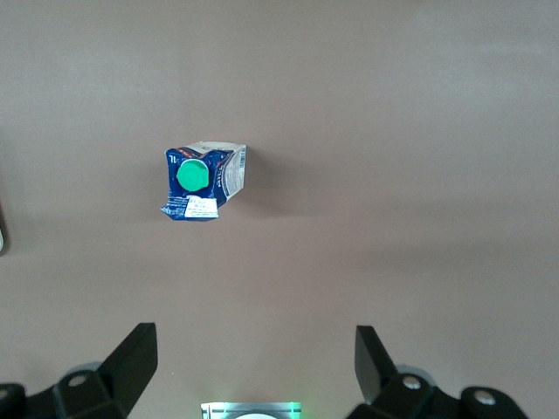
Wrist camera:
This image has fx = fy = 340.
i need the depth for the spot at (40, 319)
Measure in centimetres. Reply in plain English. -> From where the picture was taken, the spot at (40, 319) is about 62.4 centimetres away.
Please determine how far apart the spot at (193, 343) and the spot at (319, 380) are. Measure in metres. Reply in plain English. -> The vector from the spot at (193, 343) to the spot at (319, 380) has a length of 0.252 metres.
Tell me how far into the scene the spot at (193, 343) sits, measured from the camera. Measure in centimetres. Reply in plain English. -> The depth of the spot at (193, 343) is 63.3 centimetres.
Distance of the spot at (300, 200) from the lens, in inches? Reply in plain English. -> The depth of the spot at (300, 200) is 22.2 inches.
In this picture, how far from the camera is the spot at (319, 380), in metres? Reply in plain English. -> The spot at (319, 380) lies at roughly 0.651 metres from the camera.
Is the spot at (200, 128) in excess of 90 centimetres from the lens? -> No.
